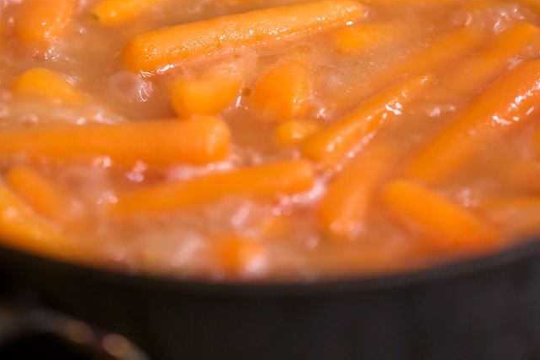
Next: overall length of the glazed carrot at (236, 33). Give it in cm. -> 6.4 centimeters
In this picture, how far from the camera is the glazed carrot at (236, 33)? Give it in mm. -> 426 millimeters
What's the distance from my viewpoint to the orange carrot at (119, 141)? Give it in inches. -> 15.4 inches
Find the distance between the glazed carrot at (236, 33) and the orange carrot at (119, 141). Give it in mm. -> 53 millimeters
